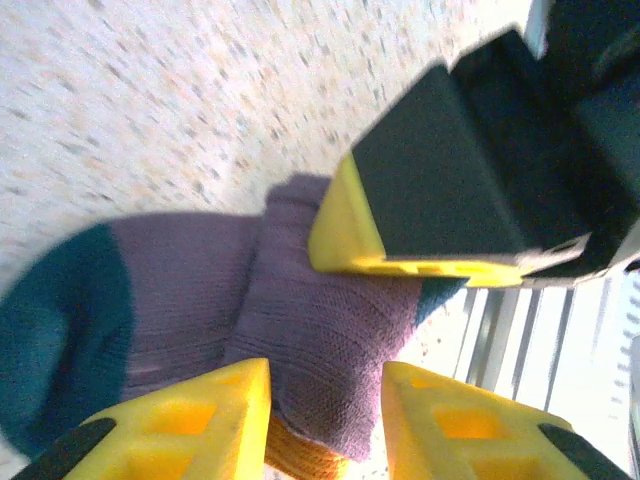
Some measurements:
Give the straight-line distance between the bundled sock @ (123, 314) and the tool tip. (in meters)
about 0.074 meters
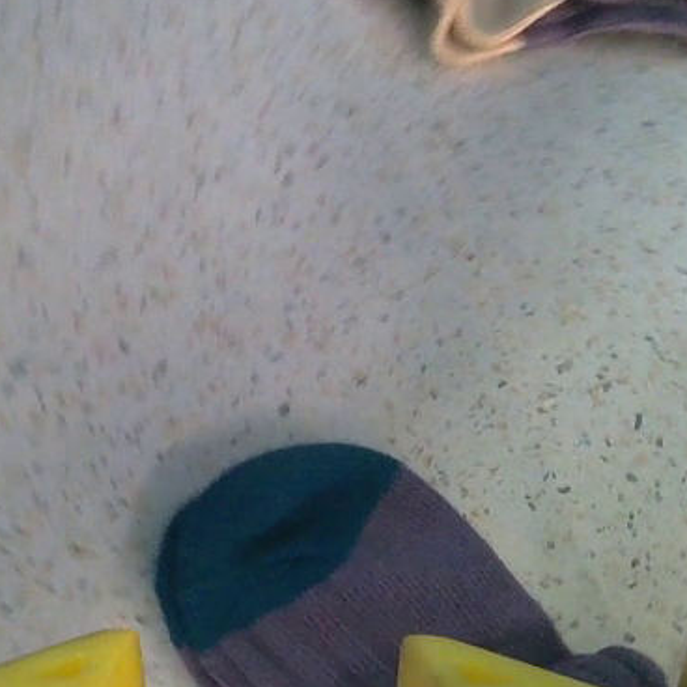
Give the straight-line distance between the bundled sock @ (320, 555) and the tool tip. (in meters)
about 0.097 meters
